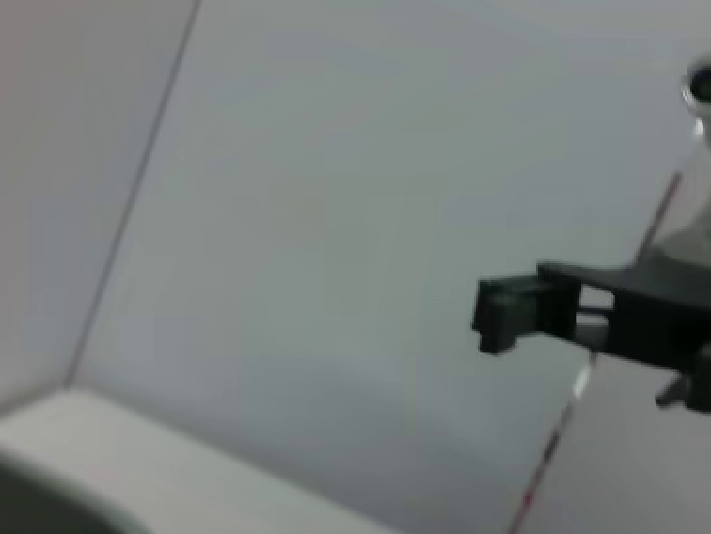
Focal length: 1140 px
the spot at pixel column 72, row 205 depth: 81.1 centimetres
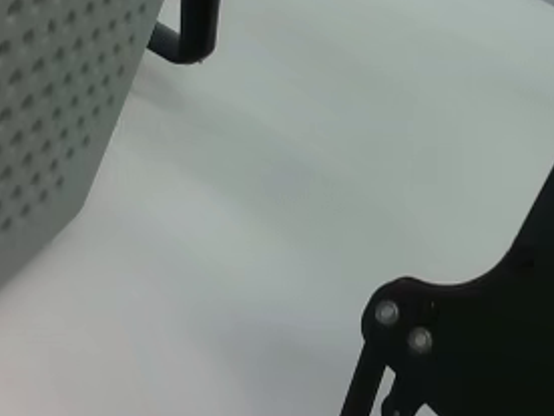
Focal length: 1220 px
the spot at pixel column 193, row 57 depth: 48.9 centimetres
